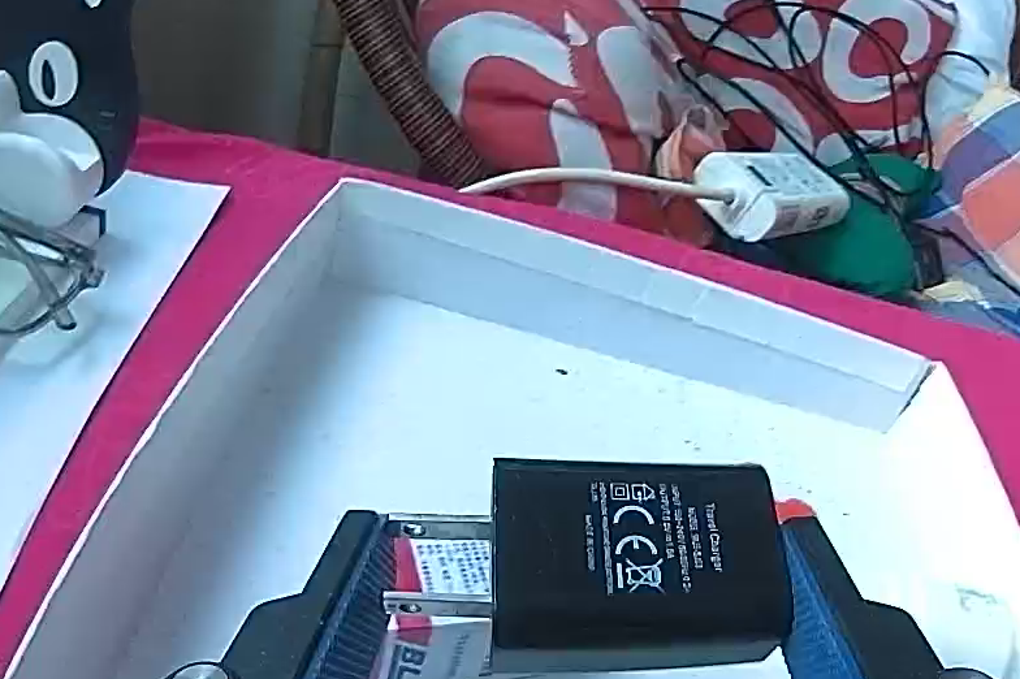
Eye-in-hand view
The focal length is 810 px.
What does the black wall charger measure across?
1.6 inches
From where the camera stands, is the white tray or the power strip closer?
the white tray
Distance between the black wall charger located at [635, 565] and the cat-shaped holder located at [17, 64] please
11.1 inches
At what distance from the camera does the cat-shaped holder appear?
9.1 inches
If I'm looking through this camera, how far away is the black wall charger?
4.2 inches
